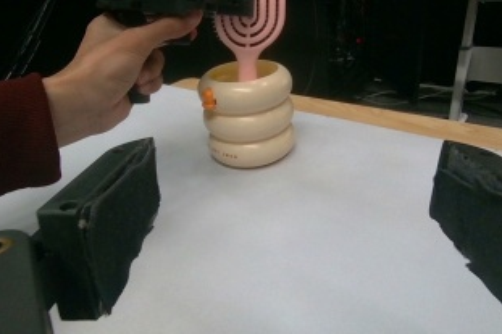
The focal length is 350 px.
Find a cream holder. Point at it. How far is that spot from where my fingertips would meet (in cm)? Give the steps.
Where the fingertips would meet: pixel (286, 166), depth: about 11.2 cm
Cream holder: pixel (249, 105), depth: about 35.1 cm
Forward = object depth - fingertip depth = 35.1 - 11.2 = 23.9 cm
Right of the fingertips: about -1.8 cm
Down from the fingertips: about -4.3 cm
Total distance = sqrt(forward^2 + right^2 + down^2) = sqrt(23.9^2 + (-1.8)^2 + (-4.3)^2) = 24.4 cm
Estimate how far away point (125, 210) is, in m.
0.08
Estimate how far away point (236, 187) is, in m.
0.36
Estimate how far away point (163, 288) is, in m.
0.26
